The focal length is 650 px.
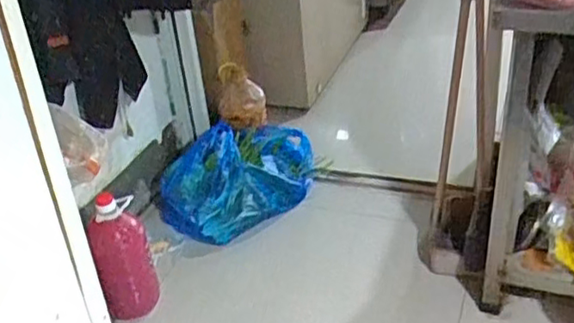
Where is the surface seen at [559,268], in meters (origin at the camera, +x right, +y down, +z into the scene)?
(0.607, 0.238, 1.481)

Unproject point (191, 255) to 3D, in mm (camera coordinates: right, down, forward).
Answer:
(-267, 263, 1815)

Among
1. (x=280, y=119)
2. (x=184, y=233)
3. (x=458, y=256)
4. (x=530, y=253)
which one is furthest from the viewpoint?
(x=280, y=119)

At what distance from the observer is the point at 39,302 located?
502mm

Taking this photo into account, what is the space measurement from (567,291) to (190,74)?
4.106 feet

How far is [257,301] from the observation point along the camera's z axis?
5.664 feet

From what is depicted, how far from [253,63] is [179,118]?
0.409 m

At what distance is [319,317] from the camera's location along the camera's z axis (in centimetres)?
169.0

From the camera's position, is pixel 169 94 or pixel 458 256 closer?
pixel 458 256

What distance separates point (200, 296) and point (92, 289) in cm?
117.7

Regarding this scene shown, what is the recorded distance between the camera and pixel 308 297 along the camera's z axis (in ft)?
5.680

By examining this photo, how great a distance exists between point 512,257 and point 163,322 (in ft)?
2.812

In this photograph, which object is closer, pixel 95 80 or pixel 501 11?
pixel 501 11

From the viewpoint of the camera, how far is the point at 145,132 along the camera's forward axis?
2012 mm

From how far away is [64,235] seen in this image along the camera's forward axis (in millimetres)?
518

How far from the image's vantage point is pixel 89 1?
1565mm

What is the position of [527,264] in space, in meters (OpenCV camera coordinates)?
(0.545, 0.233, 1.502)

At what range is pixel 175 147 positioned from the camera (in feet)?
7.192

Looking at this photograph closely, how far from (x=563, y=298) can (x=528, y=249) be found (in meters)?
0.149

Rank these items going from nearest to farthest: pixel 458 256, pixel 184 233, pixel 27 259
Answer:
pixel 27 259
pixel 458 256
pixel 184 233

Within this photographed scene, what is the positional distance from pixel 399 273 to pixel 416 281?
50mm

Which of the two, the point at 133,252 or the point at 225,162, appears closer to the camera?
the point at 133,252

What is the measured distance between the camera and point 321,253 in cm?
181.8
